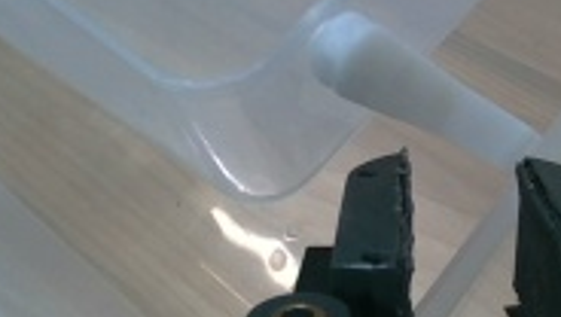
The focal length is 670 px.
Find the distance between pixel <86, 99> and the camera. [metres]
0.286 m

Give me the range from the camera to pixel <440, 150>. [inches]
9.3 in

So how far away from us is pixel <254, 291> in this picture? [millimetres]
221 mm

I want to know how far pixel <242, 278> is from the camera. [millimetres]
225 mm

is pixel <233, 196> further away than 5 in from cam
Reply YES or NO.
YES

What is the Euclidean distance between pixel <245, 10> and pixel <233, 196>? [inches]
3.7 in

